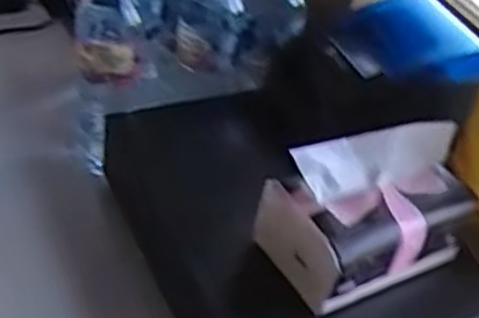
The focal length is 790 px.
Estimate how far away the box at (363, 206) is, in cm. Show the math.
Endpoints: (255, 244), (469, 189)
True size ~ 16.8 cm
Size in pixels = sqrt((469 - 255)**2 + (244 - 189)**2) = 221 px
Depth = focal length * true size / size in pixels = 790 * 16.8 / 221 = 60.1 cm
